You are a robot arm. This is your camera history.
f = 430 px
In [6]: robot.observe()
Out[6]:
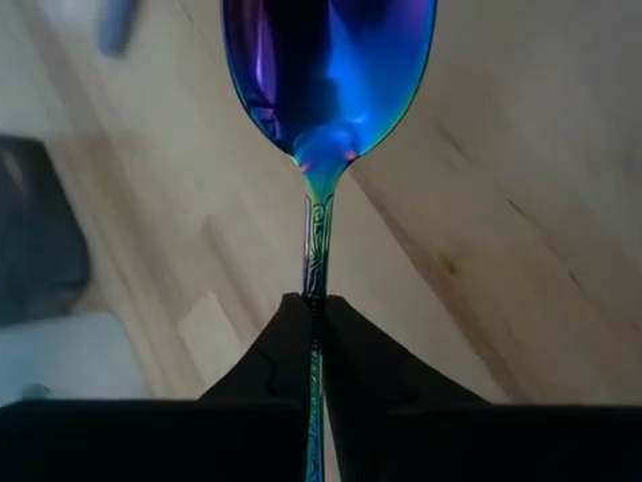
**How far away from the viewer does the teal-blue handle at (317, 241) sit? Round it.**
The distance between the lens and the teal-blue handle at (317, 241) is 0.10 m.

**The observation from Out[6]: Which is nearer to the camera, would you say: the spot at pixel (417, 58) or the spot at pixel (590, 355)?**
Weighing the spot at pixel (417, 58) against the spot at pixel (590, 355) for camera distance, the nearer is the spot at pixel (417, 58).

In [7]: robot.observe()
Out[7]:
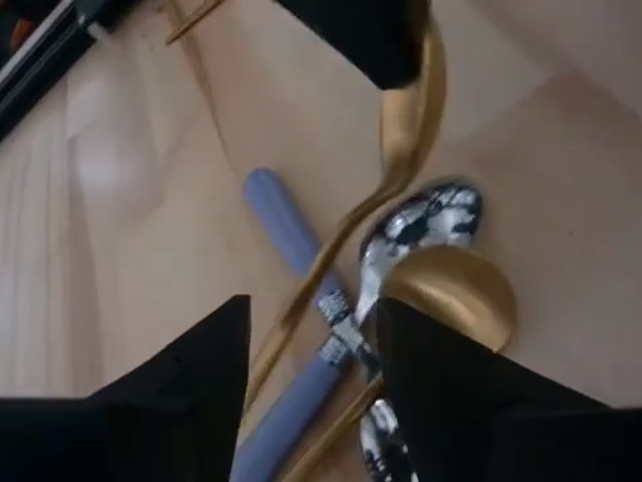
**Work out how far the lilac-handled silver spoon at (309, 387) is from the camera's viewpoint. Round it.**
The depth at the lilac-handled silver spoon at (309, 387) is 0.16 m.

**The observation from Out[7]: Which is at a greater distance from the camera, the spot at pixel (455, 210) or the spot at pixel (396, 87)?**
Between the spot at pixel (396, 87) and the spot at pixel (455, 210), the one that lies farther from the camera is the spot at pixel (455, 210).

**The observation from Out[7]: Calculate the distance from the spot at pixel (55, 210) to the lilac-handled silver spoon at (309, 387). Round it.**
Taking depth into account, the spot at pixel (55, 210) and the lilac-handled silver spoon at (309, 387) are 0.27 m apart.

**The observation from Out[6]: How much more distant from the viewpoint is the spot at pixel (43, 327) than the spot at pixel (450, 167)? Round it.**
Depth-wise, the spot at pixel (43, 327) exceeds the spot at pixel (450, 167) by 0.11 m.

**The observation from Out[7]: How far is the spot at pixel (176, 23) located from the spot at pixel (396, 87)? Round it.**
The segment joining the spot at pixel (176, 23) and the spot at pixel (396, 87) has a length of 0.30 m.

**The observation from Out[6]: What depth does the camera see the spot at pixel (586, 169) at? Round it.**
The spot at pixel (586, 169) has a depth from the camera of 0.11 m.

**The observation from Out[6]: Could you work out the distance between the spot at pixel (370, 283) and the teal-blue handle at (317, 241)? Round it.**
The distance separating the spot at pixel (370, 283) and the teal-blue handle at (317, 241) is roughly 0.05 m.

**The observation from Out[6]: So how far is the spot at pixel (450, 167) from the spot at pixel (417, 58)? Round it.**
distance from the spot at pixel (450, 167) to the spot at pixel (417, 58) is roughly 0.04 m

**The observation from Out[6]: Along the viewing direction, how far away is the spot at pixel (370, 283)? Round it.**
From where the picture was taken, the spot at pixel (370, 283) is about 0.15 m away.

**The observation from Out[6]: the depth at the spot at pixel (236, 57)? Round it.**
The depth at the spot at pixel (236, 57) is 0.09 m.

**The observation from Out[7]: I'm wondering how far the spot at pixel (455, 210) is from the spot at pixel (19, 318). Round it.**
The spot at pixel (455, 210) lies at a distance from the spot at pixel (19, 318) of about 0.30 m.

